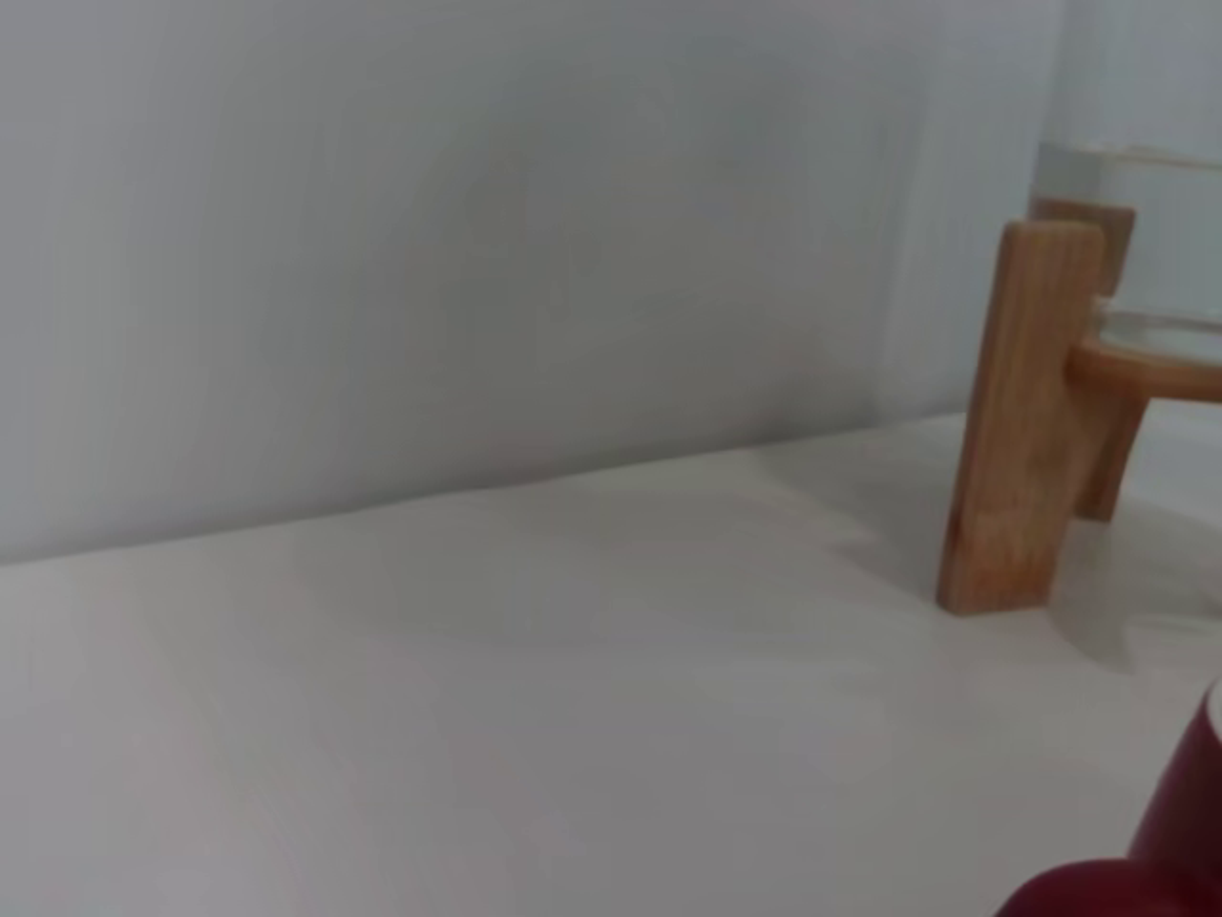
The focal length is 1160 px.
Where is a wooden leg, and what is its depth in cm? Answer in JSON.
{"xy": [1037, 428], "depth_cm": 40.8}
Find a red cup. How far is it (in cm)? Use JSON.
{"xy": [1169, 877], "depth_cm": 20.1}
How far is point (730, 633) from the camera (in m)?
0.40
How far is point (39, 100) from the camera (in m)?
0.39
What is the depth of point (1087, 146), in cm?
43.3
